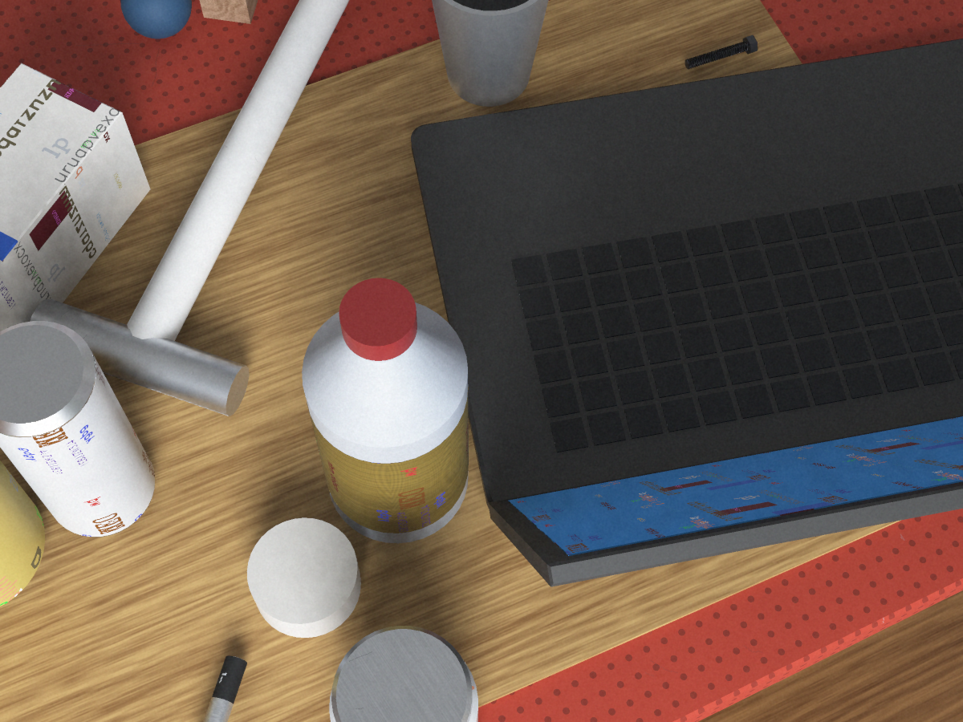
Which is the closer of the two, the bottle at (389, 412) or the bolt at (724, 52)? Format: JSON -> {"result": "bottle"}
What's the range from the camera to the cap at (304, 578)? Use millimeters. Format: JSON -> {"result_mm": 671}
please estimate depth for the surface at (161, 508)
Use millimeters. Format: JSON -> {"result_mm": 711}
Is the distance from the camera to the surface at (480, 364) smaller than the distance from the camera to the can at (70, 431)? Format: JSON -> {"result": false}
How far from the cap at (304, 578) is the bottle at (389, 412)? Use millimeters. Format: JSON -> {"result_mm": 126}
